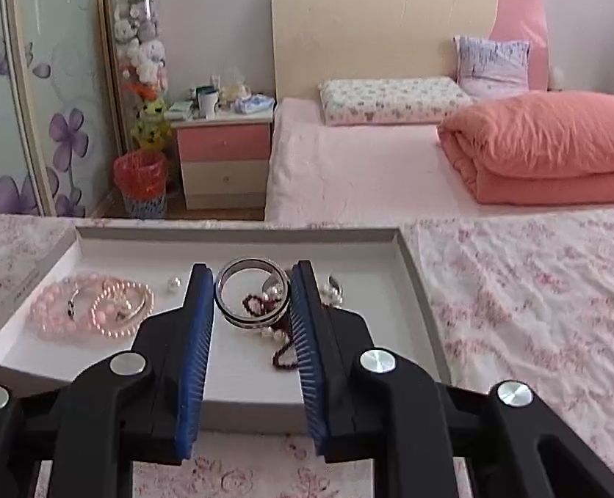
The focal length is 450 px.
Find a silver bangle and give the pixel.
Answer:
[250,294]

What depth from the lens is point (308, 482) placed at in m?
0.236

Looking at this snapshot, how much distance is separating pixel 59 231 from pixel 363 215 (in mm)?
818

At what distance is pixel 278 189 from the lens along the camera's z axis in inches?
52.47

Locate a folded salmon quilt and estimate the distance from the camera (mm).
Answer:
(555,149), 1077 mm

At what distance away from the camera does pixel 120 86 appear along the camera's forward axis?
2.080 meters

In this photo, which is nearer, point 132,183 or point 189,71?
point 132,183

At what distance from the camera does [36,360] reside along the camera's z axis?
30.2 cm

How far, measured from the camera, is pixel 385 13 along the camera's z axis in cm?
197.9

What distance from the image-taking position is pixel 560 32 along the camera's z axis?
207.2 centimetres

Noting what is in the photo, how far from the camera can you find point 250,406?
0.247 meters

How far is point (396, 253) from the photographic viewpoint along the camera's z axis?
42.0cm

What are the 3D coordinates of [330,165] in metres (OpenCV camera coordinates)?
(0.079, -0.270, 1.459)

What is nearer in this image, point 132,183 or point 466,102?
point 466,102

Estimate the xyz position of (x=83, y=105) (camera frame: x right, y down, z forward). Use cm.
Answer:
(-104.2, -64.4, 185.3)

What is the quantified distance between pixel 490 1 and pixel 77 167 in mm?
2207

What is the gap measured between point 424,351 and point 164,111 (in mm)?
2031

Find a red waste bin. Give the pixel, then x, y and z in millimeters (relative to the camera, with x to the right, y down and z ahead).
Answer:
(142,182), at (-751, -289, 1959)

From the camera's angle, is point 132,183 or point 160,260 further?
point 132,183

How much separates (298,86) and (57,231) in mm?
1847
